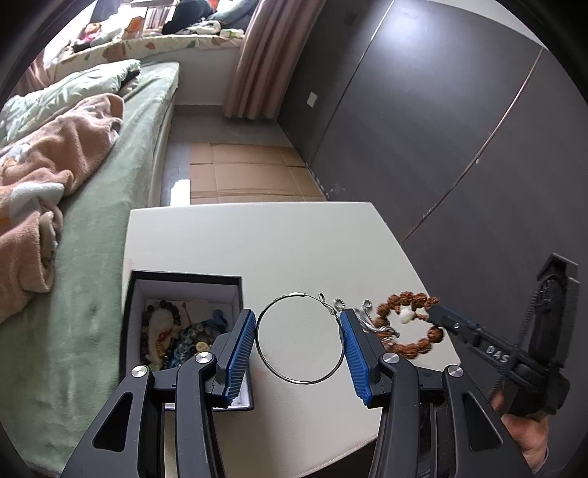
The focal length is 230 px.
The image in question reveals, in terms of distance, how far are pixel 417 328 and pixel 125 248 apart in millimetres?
427

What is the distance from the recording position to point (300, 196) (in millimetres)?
1123

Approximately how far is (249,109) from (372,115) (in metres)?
0.972

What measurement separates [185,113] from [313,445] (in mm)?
1868

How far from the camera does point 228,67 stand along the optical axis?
111.6 centimetres

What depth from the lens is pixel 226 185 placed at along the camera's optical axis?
1009 millimetres

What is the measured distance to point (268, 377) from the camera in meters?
0.205

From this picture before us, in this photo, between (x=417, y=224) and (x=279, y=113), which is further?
(x=279, y=113)

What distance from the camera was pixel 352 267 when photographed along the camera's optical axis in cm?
33.1

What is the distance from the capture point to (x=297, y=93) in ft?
4.260

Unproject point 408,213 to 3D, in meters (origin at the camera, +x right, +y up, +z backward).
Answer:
(0.407, 0.152, -0.741)

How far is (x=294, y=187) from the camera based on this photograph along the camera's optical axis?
1152 millimetres

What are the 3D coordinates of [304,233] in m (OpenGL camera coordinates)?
(0.012, 0.033, -0.339)

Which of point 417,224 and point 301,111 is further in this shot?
point 301,111

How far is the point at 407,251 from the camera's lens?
2.517 feet

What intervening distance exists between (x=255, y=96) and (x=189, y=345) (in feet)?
5.333

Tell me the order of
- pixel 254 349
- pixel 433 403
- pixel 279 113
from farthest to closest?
pixel 279 113, pixel 254 349, pixel 433 403

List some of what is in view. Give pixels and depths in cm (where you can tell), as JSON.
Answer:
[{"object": "brown seed-bead bracelet", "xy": [408, 324]}, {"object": "dark wardrobe wall", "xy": [459, 129], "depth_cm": 48.9}, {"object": "black jewelry box", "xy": [184, 324], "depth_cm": 20.0}, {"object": "white table", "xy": [294, 250], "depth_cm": 31.4}, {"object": "large silver hoop earring", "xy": [300, 338]}, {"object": "pink blanket", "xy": [55, 154]}]
